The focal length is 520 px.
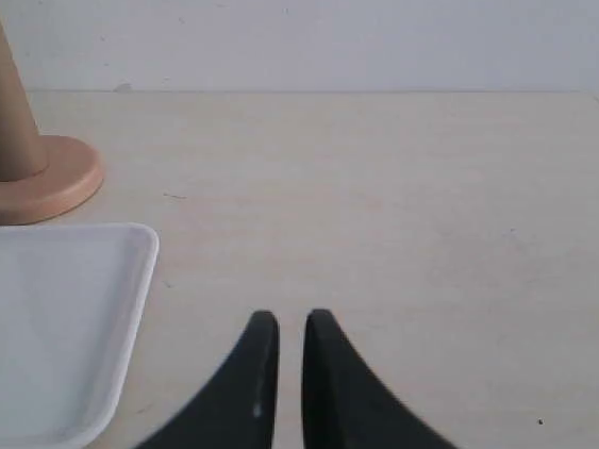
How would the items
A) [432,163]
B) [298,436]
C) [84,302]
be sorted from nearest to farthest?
[298,436] < [84,302] < [432,163]

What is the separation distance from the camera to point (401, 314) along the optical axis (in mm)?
363

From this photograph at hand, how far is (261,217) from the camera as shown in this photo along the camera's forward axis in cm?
45.3

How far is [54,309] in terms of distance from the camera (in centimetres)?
36.3

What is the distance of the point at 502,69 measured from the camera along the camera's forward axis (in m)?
0.65

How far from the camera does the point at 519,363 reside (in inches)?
13.09

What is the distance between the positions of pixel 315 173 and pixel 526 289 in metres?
0.22

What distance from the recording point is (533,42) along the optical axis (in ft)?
2.07

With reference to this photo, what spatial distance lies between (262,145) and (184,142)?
8.4cm

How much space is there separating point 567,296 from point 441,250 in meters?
0.09

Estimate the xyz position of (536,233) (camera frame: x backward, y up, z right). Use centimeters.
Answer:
(-43.7, -0.7, 19.6)

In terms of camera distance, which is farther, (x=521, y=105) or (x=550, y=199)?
(x=521, y=105)

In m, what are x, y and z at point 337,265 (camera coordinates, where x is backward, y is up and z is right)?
(-0.404, -0.031, 0.029)

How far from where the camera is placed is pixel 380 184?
0.50m

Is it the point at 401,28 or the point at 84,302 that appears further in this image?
the point at 401,28

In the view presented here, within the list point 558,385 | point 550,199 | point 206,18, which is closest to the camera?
point 558,385

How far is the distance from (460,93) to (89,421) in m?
0.57

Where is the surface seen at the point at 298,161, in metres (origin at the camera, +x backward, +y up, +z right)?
(-0.529, 0.064, -0.001)

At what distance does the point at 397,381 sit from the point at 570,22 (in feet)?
1.70

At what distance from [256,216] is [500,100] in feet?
1.24

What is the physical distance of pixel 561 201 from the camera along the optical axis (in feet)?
1.56

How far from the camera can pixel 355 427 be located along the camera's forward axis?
7.3cm

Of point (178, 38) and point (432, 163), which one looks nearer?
point (432, 163)
